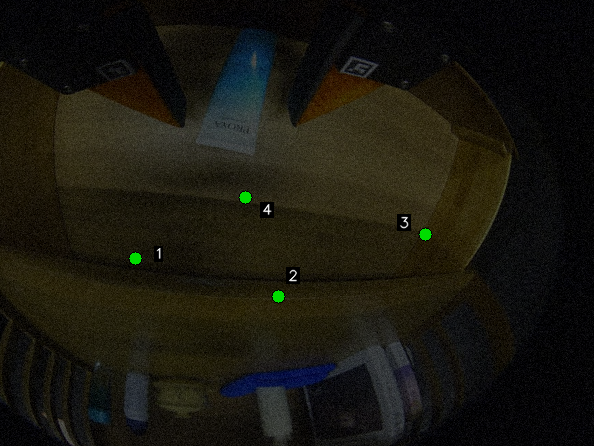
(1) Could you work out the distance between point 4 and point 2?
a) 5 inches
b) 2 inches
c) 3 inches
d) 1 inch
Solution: a) 5 inches
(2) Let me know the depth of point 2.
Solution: 5 inches
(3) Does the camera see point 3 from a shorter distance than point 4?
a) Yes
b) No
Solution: b) No
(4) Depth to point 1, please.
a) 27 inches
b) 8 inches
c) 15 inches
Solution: b) 8 inches
